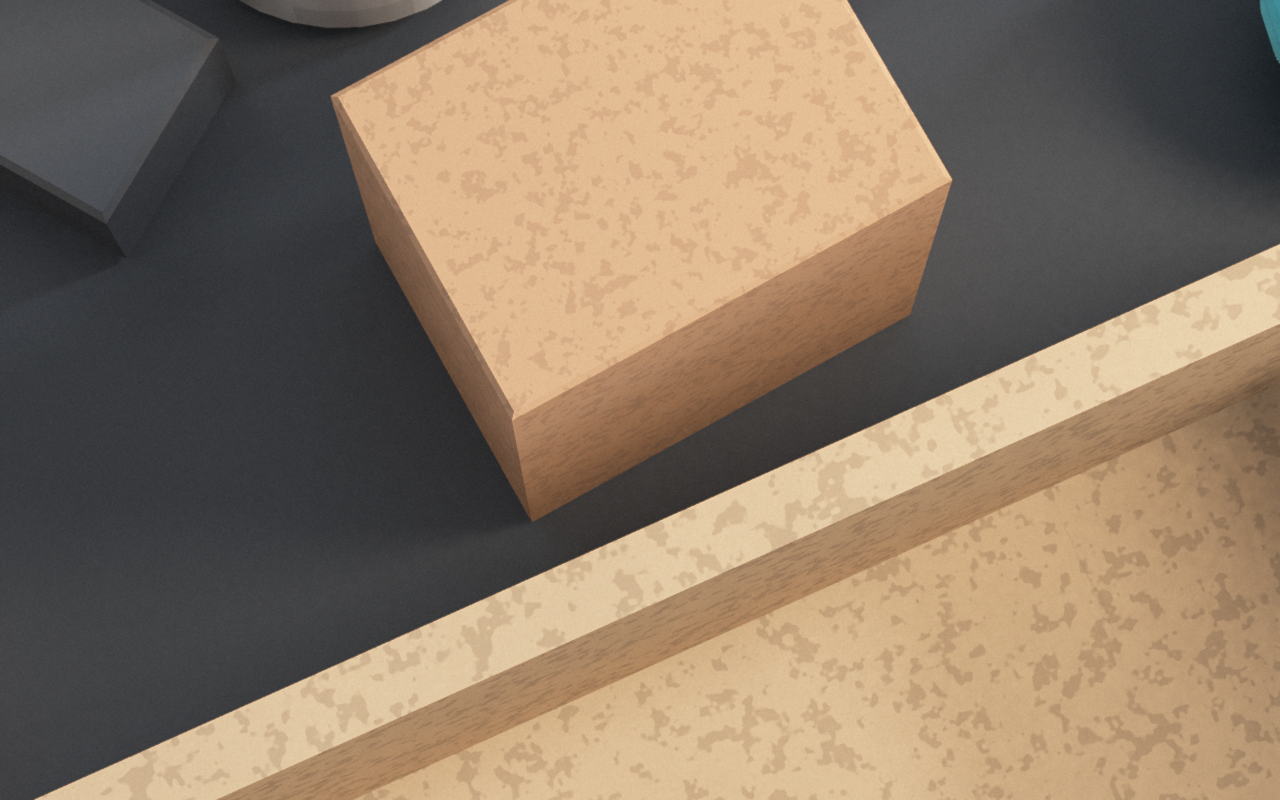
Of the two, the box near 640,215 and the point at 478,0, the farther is the point at 478,0.
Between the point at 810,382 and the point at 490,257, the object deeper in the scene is the point at 810,382.
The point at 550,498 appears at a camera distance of 61.0 cm.
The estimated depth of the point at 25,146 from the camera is 60.6 cm.
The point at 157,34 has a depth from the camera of 61.0 cm.
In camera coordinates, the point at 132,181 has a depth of 60.7 cm.
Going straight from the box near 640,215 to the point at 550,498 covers 8.4 cm.
